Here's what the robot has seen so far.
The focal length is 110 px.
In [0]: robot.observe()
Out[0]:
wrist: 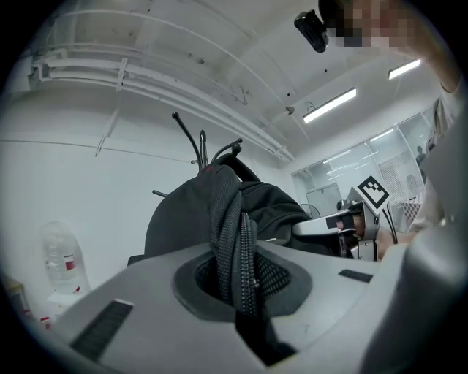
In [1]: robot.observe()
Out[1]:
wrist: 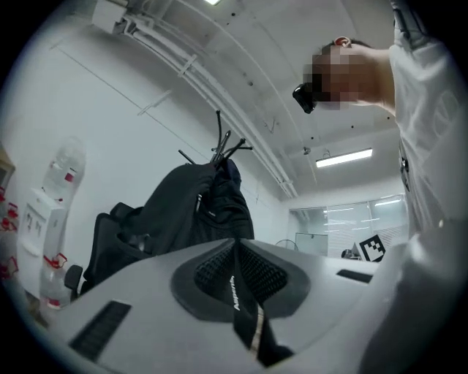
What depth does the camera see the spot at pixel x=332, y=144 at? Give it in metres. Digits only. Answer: 2.13
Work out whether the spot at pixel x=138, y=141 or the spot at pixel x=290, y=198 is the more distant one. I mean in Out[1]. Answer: spot at pixel x=290, y=198
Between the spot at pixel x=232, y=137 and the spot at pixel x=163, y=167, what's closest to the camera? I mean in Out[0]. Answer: spot at pixel x=163, y=167
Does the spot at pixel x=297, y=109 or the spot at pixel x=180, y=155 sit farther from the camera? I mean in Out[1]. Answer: spot at pixel x=297, y=109
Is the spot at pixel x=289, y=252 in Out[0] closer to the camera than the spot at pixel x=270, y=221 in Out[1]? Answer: Yes.
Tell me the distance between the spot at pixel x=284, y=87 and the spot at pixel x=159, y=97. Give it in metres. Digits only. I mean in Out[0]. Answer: 2.42
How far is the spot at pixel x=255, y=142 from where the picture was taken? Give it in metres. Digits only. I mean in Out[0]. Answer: 2.06
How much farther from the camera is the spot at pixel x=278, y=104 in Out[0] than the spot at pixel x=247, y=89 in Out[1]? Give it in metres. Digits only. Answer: 0.37
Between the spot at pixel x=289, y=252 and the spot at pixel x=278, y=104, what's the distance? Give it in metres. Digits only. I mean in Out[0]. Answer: 3.13
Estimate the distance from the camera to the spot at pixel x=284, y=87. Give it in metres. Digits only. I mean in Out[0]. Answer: 1.84
